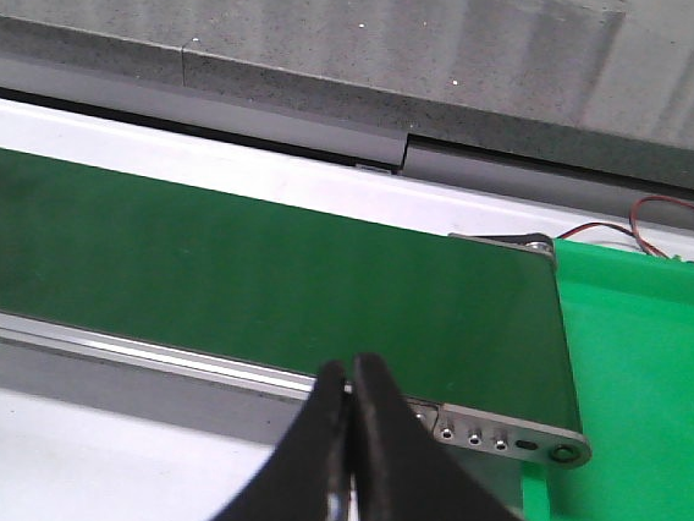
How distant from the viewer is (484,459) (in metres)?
0.37

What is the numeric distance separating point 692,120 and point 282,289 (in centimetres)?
46.9

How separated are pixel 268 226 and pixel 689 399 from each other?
1.069 feet

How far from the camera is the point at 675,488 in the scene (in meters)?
0.38

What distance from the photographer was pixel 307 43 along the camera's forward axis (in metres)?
0.63

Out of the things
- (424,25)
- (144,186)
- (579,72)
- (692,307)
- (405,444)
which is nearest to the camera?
(405,444)

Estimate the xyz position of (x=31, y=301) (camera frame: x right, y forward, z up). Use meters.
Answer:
(-0.178, 0.342, -0.023)

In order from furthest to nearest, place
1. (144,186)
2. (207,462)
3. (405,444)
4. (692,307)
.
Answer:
(692,307) > (144,186) > (207,462) > (405,444)

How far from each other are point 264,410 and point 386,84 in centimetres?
33.1

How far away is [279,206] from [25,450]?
0.721ft

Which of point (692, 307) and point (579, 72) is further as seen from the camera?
point (579, 72)

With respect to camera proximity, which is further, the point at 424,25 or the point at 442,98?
the point at 424,25

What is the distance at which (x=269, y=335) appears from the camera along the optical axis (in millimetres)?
347

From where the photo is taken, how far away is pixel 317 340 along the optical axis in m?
0.35

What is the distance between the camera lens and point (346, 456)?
86 millimetres

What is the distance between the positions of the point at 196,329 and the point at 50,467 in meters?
0.11

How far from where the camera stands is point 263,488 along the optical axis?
73mm

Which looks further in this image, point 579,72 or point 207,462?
point 579,72

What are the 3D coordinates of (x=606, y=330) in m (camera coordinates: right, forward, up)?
(0.206, 0.484, -0.055)

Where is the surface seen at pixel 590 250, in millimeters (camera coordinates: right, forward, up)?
(206, 512, 9)

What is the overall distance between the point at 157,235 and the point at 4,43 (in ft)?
1.12

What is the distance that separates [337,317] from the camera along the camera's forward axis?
0.36 meters

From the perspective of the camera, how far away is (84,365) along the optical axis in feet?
1.30
